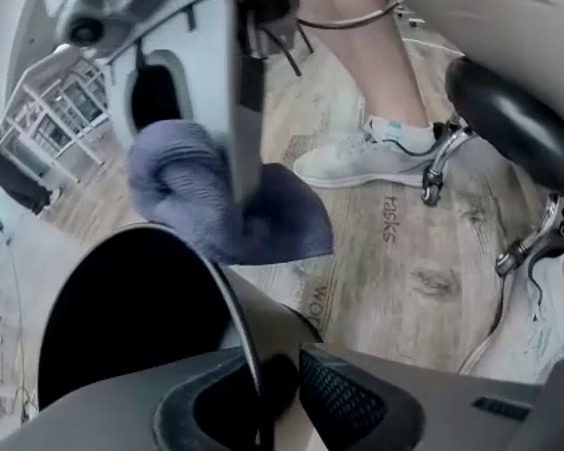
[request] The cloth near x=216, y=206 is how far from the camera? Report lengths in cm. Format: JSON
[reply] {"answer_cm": 6.7}
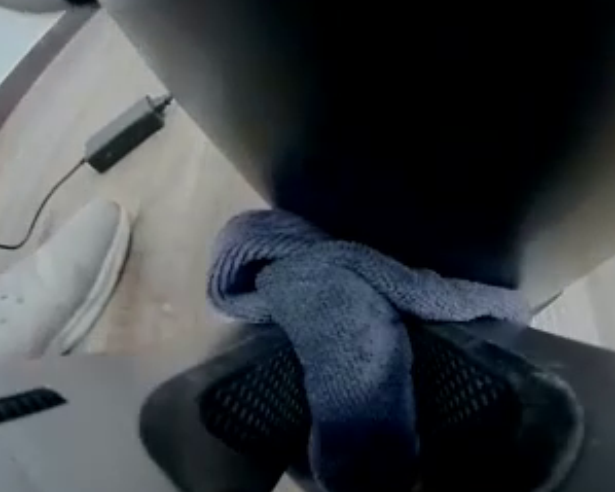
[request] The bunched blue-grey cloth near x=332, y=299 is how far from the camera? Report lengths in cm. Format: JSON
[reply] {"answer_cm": 8.2}
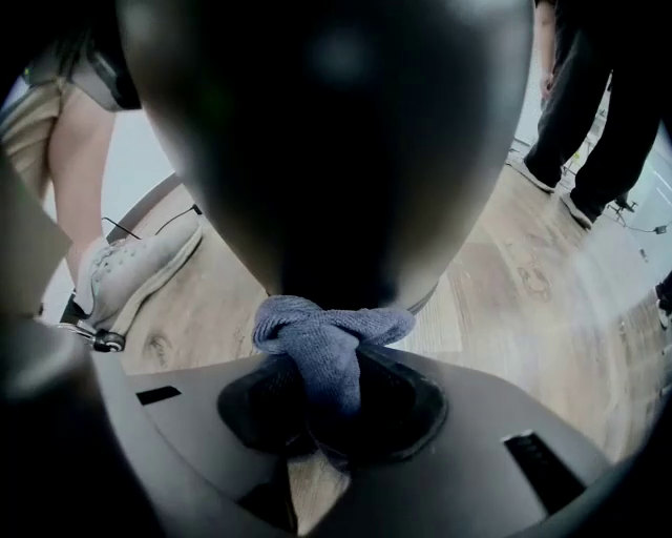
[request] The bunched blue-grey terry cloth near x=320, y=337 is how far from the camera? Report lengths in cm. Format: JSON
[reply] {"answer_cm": 7.8}
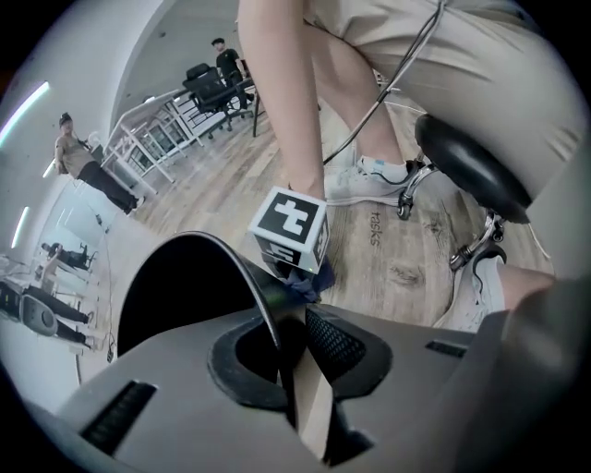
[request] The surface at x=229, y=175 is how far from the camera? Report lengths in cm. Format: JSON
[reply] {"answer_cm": 68.8}
